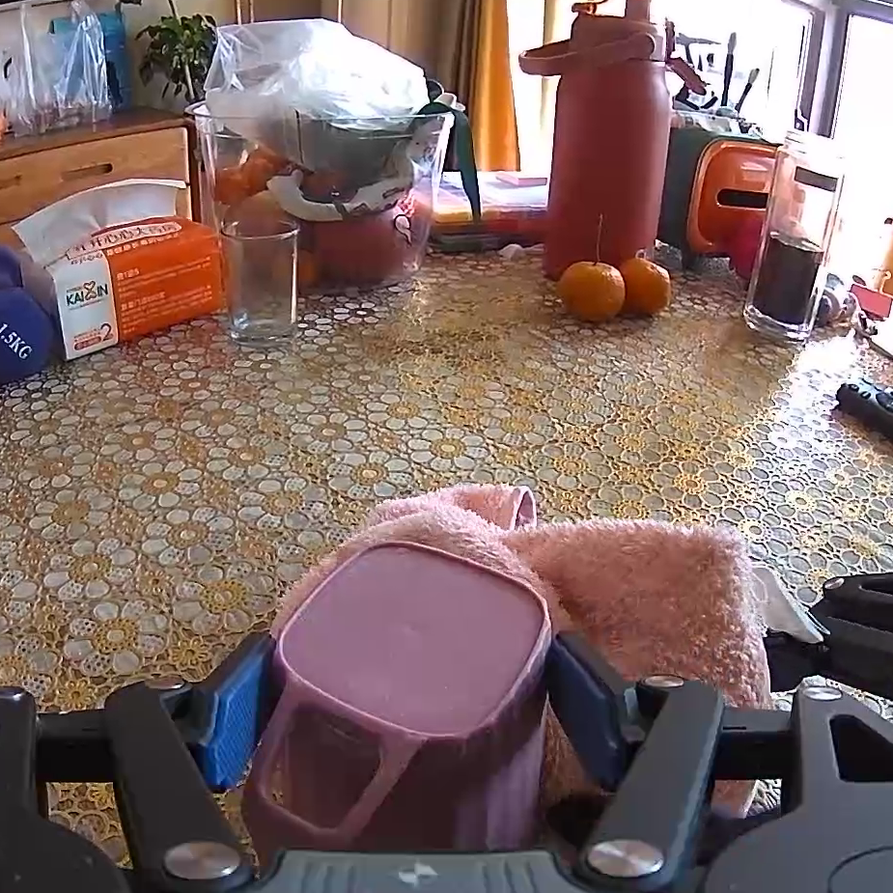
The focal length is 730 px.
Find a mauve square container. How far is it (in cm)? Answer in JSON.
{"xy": [408, 722], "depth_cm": 12.3}
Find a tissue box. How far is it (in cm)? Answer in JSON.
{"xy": [140, 277], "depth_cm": 46.4}
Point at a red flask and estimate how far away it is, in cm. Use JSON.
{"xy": [612, 98], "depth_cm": 51.1}
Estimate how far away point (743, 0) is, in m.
1.84
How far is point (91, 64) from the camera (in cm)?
139.5
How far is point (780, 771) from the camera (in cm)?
8.5
